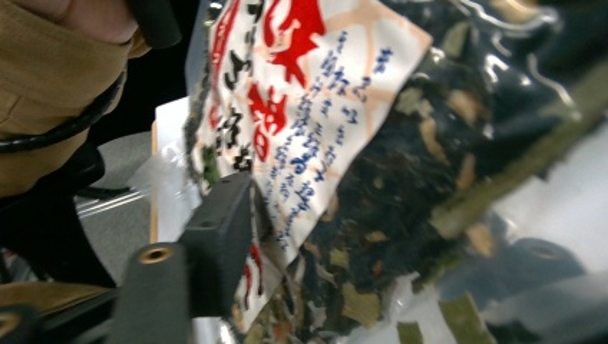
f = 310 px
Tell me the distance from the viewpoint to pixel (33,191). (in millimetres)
Around 345 mm.
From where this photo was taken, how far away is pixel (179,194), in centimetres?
I'd say 33.0 cm.
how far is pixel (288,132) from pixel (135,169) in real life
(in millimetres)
About 1626 mm apart.
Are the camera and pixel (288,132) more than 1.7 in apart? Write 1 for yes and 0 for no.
1
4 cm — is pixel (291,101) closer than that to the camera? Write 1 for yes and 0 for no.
0
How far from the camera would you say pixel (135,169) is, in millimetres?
1510 mm.
